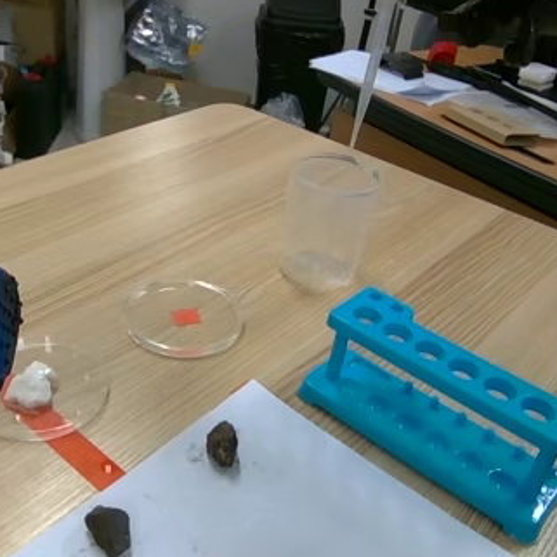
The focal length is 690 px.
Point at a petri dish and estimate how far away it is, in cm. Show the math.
Location: (183, 320)
Endpoints: (125, 319), (242, 319)
Size in pixels = 242 - 125 = 117 px
Physical size ≈ 9.0 cm
Depth = focal length * physical size / size in pixels = 690 * 9.0 / 117 = 53.1 cm
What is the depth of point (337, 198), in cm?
51.6
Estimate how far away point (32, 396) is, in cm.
43.2
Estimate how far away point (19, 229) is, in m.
0.610
